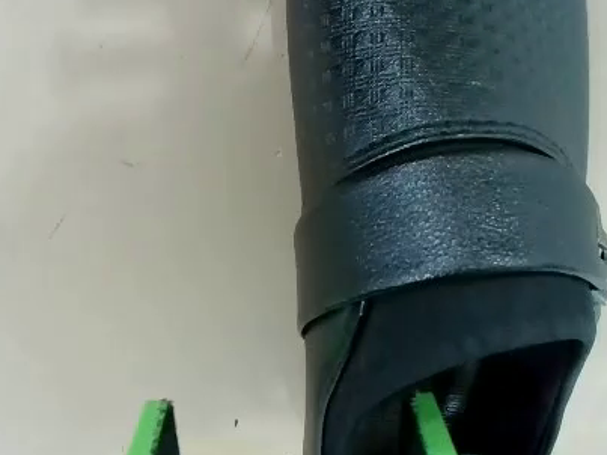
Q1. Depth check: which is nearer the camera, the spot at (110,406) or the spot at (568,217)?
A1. The spot at (568,217)

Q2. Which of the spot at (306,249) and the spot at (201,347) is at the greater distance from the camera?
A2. The spot at (201,347)

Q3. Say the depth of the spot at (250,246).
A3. 18.1 centimetres

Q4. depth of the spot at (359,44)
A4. 10.5 centimetres

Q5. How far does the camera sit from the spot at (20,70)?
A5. 15.0 centimetres

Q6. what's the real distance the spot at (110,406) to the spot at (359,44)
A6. 17.1 centimetres

